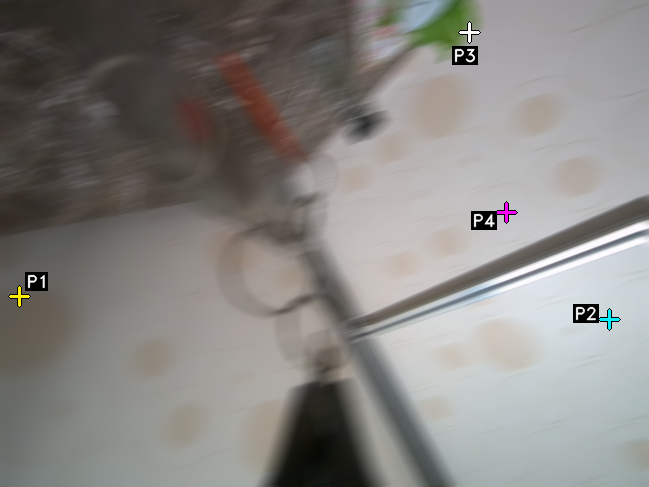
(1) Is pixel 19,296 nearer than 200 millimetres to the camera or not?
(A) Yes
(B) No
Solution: (B) No
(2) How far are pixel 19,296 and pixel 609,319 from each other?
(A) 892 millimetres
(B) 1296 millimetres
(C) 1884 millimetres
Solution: (A) 892 millimetres
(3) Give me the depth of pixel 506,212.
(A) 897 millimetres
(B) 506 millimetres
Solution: (B) 506 millimetres
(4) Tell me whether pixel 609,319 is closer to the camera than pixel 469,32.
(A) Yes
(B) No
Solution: (B) No
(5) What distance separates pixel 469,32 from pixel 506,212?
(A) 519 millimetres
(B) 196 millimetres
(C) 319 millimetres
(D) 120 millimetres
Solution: (C) 319 millimetres
